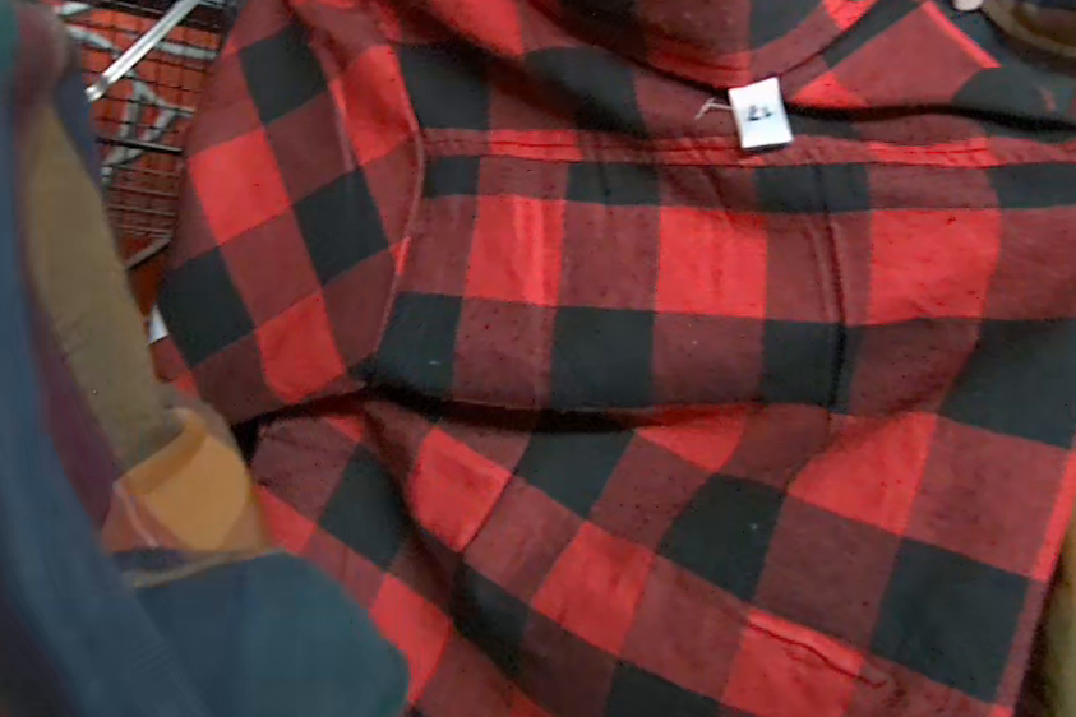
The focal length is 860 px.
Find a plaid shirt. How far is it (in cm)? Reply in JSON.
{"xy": [666, 401], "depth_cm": 33.0}
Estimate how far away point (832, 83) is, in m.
0.304
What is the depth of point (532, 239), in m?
0.336
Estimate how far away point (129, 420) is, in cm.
28.1
